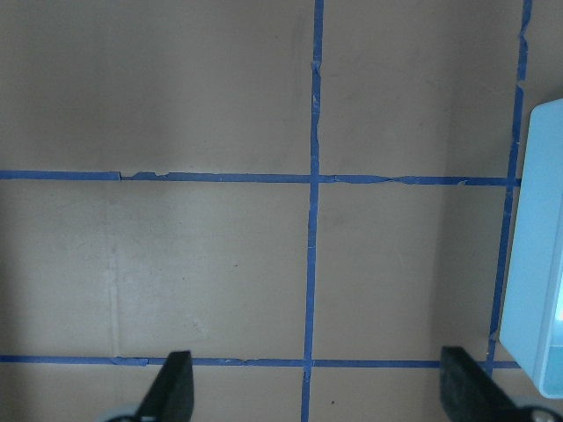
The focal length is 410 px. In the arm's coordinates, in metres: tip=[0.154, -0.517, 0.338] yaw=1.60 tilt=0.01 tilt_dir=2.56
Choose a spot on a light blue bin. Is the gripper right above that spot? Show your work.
Light blue bin: at (532, 314)
Spot straight below the gripper: (291, 230)
Error right in the picture ≈ 0.262 m
Error up in the picture ≈ -0.090 m
Picture right, in the arm's axes = (cos(yaw), sin(yaw)) = (cos(1.60), sin(1.60)) = (-0.029, 1.000)
Picture up, in the arm's axes = (-sin(yaw), cos(yaw)) = (-1.000, -0.029)
Move = error right × picture right + error up × picture up = 0.262 × (-0.029, 1.000) + (-0.090) × (-1.000, -0.029) = (0.082, 0.265) m
New position = tip + move = (0.154, -0.517) + (0.082, 0.265) = (0.236, -0.252) m
Distance to move = √(0.082² + 0.265²) = 0.277 m
Lined up (within 0.02 m)? 0.277 ≥ 0.02, so no
